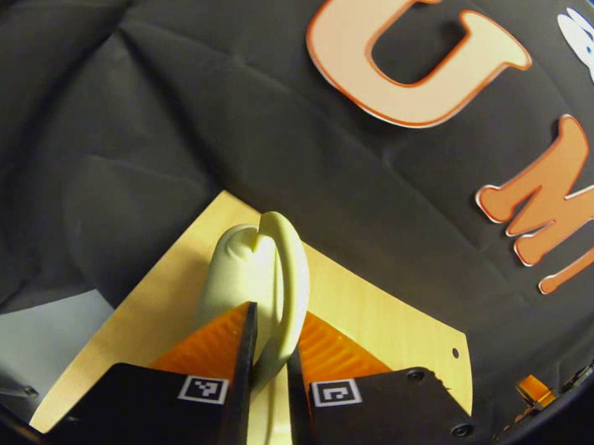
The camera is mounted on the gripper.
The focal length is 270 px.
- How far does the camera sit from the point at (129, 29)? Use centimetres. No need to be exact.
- 26 centimetres, roughly.
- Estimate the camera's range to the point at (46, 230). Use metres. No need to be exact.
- Its depth is about 0.45 metres.
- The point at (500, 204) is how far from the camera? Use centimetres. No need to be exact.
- It's roughly 34 centimetres from the lens.
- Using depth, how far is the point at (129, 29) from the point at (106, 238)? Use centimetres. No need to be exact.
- It comes to 54 centimetres.
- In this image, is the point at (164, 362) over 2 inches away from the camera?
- yes
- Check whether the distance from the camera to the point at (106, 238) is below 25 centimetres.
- no
